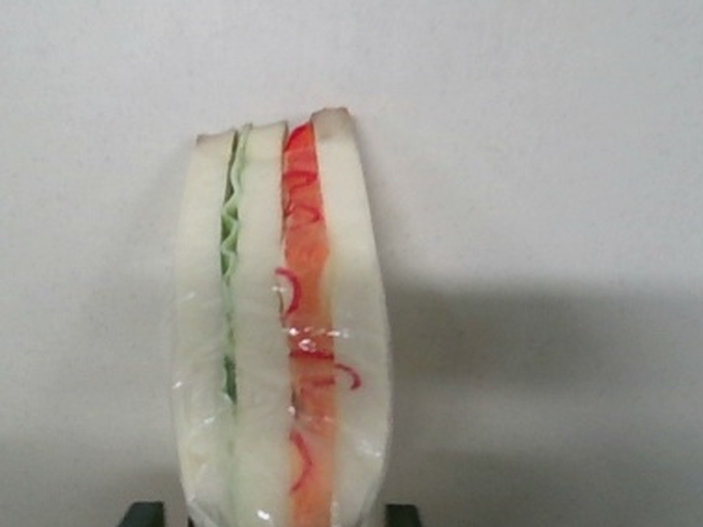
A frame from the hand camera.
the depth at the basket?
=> Not in this picture
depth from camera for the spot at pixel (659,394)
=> About 22.7 cm
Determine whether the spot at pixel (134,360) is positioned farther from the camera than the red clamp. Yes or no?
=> No red clamp in this image
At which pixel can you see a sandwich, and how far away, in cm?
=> (284,409), 14.9 cm
